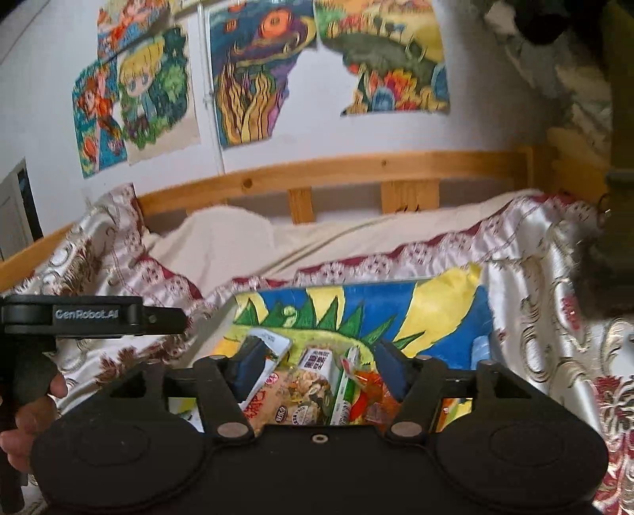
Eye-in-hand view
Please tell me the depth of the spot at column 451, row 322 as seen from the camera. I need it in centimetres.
32.4 centimetres
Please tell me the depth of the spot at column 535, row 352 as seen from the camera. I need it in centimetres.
24.8 centimetres
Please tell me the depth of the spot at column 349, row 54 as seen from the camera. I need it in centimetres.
49.5 centimetres
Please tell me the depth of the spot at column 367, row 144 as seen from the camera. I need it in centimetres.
58.0 centimetres
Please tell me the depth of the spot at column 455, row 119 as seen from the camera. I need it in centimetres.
52.1 centimetres
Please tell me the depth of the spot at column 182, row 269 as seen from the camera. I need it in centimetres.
52.2 centimetres
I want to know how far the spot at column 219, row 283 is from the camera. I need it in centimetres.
51.5 centimetres
